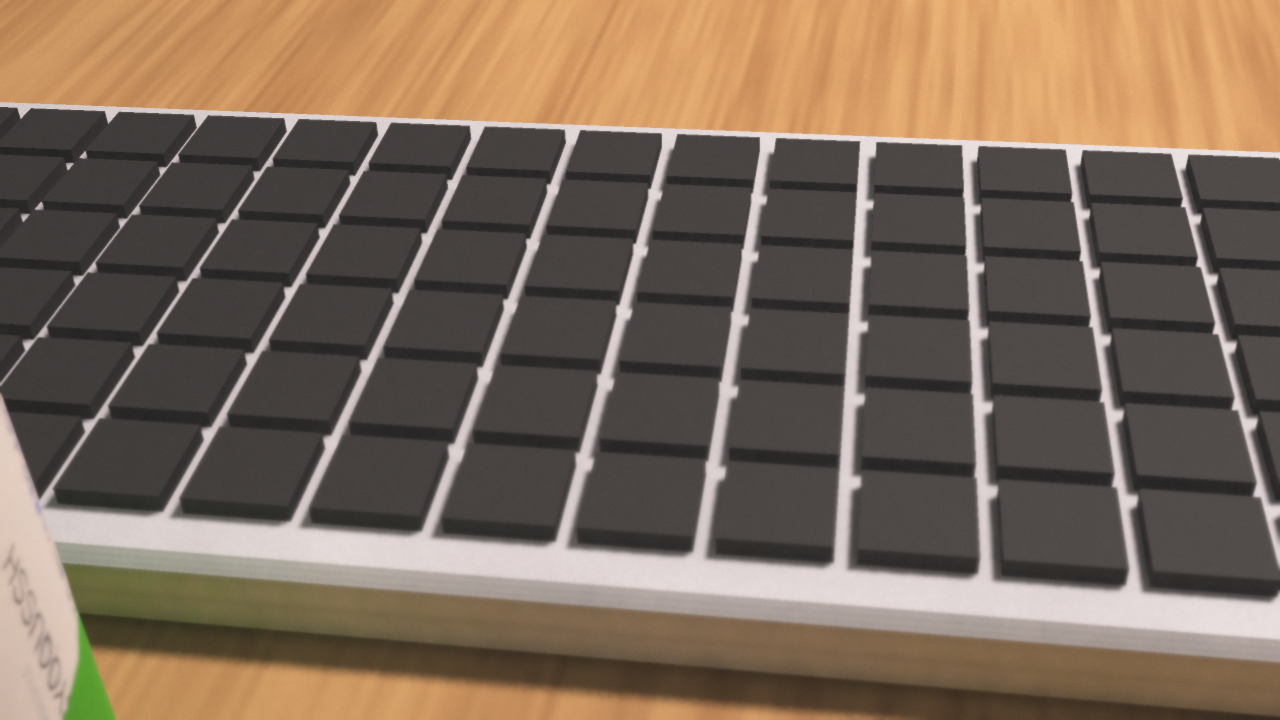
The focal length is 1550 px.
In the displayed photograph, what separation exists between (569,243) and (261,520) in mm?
77

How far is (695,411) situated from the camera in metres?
0.230

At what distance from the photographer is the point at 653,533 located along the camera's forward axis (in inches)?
8.23

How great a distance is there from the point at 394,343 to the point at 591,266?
0.122ft

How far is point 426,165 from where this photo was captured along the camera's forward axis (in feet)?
0.956

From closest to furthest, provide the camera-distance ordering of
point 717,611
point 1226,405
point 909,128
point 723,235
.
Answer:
point 717,611, point 1226,405, point 723,235, point 909,128

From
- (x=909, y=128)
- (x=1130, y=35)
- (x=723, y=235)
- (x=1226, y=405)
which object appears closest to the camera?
(x=1226, y=405)

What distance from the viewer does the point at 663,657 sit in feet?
0.687

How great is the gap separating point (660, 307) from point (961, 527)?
67 mm

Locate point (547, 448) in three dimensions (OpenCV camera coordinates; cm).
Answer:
(-1.4, 1.3, 22.8)

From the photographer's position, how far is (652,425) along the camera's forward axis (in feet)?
0.746

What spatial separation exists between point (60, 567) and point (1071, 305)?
0.158m

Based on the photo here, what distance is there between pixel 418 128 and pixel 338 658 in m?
0.124

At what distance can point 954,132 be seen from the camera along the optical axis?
32.9 centimetres

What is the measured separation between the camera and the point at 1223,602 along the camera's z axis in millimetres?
199

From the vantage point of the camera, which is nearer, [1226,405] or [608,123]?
[1226,405]

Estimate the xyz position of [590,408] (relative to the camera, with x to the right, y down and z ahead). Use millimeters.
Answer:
(-8, 7, 234)

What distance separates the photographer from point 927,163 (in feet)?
0.937

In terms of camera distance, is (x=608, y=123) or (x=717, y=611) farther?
(x=608, y=123)

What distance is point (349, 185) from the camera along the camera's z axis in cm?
29.2

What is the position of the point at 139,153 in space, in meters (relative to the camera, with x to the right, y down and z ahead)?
(-0.097, -0.040, 0.299)

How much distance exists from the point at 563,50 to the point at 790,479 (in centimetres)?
18.0

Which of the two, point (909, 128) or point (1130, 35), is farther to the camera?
point (1130, 35)
